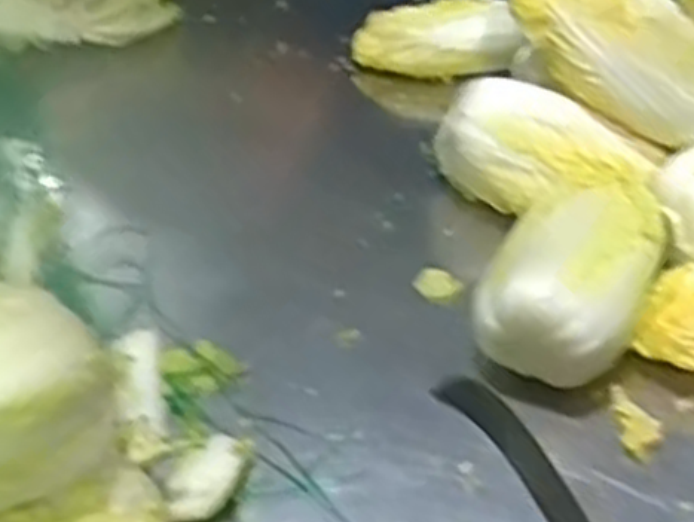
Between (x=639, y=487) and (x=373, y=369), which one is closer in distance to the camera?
(x=639, y=487)

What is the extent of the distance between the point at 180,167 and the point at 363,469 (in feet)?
1.33

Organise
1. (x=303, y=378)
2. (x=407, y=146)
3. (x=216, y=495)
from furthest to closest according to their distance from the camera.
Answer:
(x=407, y=146)
(x=303, y=378)
(x=216, y=495)

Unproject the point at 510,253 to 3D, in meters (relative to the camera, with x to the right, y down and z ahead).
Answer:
(0.114, -0.005, 0.760)

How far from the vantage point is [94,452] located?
0.59 metres

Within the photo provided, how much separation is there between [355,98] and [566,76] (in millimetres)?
236

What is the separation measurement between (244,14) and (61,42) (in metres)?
0.18

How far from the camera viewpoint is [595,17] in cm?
82.9

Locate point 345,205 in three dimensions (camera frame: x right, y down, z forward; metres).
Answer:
(-0.001, -0.046, 0.908)

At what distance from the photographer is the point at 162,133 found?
1009mm

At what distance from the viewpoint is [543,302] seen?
73.3 cm

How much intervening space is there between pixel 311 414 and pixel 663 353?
0.807 feet

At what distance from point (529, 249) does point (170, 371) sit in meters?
0.27

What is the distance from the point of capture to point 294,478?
2.317ft

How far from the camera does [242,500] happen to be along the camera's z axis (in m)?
0.69

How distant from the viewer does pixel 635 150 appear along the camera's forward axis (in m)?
0.85

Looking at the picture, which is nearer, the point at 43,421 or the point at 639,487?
the point at 43,421

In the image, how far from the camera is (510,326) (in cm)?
73.1

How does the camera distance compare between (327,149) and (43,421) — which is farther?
(327,149)

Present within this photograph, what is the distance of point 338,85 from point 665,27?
0.33 meters

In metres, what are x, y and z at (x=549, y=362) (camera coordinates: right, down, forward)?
(0.136, 0.068, 0.731)

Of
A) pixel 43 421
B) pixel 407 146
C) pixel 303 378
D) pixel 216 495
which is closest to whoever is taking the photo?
pixel 43 421

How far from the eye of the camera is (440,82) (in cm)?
100.9
